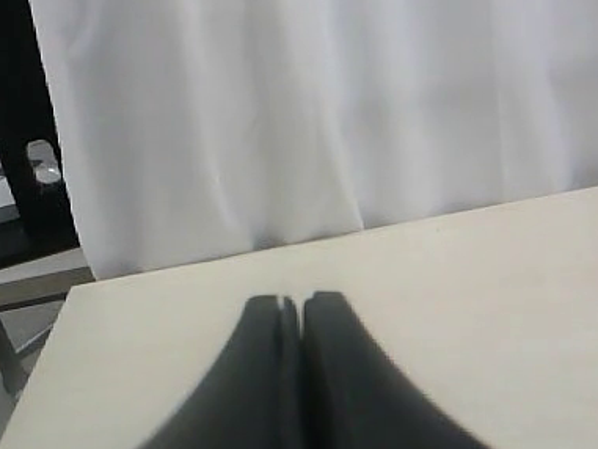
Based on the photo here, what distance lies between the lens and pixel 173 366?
1.903 feet

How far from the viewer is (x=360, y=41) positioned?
665 millimetres

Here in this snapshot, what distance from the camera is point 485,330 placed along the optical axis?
21.65 inches

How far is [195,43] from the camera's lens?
632 mm

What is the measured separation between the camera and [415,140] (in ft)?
2.32

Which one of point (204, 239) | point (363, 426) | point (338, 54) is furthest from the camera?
point (204, 239)

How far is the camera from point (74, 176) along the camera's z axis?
2.246 feet

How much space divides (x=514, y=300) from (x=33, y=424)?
35.3 centimetres

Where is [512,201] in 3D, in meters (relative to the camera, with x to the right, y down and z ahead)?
(0.202, -0.022, 0.734)

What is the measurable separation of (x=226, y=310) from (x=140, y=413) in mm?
131

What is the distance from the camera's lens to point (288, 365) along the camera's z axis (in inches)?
3.71

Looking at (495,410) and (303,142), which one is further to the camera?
(303,142)

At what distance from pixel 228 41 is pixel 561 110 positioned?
308 millimetres

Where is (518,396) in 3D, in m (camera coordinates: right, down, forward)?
(0.134, 0.104, 0.482)

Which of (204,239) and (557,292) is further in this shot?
(204,239)

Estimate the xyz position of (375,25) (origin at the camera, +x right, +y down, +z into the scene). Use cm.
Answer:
(6.7, -17.2, 65.9)

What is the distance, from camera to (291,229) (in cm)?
72.8

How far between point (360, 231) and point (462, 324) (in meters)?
0.19

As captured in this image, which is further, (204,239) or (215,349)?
(204,239)

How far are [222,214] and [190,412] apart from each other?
63.1 centimetres

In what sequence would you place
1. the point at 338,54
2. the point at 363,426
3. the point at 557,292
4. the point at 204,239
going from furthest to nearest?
1. the point at 204,239
2. the point at 338,54
3. the point at 557,292
4. the point at 363,426

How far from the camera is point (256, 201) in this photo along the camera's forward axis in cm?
71.3

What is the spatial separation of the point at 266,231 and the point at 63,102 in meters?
0.22
